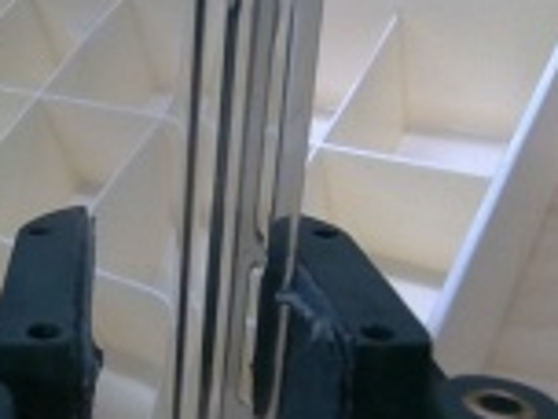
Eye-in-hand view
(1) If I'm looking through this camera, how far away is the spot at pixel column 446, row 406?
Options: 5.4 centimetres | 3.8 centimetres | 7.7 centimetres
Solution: 7.7 centimetres
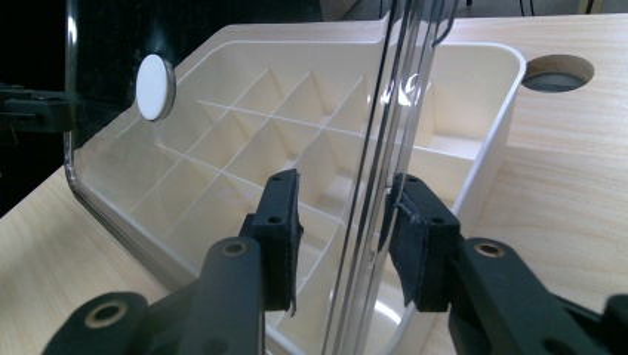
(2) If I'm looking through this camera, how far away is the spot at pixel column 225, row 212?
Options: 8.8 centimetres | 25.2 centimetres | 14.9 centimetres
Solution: 25.2 centimetres
